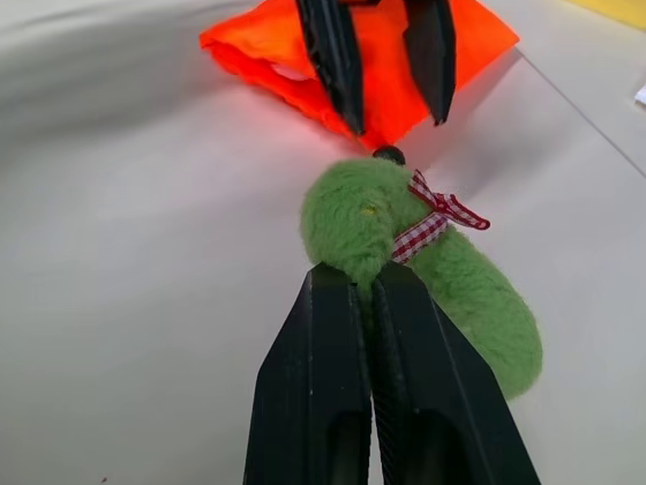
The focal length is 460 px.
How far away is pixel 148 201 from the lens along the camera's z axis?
0.696 feet

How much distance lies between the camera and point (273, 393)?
0.062 meters

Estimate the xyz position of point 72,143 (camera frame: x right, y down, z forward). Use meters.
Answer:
(-0.124, -0.049, 0.222)

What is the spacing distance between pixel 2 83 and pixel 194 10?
12.4 centimetres

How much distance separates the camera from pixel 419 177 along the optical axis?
11.5 cm

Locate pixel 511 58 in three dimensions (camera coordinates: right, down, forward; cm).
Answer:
(14.3, -13.9, 34.5)

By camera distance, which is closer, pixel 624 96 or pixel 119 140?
pixel 119 140

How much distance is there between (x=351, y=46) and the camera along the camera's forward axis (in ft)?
0.610

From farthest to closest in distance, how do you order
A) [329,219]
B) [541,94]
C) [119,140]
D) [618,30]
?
[618,30] > [541,94] > [119,140] > [329,219]

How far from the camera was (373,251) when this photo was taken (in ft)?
0.292

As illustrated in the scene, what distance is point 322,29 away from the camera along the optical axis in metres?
0.185

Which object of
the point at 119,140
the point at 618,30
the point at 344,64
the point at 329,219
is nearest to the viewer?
the point at 329,219

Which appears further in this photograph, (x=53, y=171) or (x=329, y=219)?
(x=53, y=171)

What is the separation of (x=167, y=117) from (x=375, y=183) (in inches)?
6.98

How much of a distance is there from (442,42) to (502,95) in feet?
0.459

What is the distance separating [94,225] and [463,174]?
19.4 centimetres

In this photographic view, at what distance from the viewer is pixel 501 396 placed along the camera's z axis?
63 millimetres

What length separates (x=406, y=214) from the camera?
4.22 inches

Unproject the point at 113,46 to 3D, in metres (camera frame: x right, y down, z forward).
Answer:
(-0.123, -0.115, 0.264)

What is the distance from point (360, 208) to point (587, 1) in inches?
17.76

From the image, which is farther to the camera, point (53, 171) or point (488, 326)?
point (53, 171)

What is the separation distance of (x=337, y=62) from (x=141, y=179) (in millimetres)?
108

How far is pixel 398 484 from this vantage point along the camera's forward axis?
0.067 meters
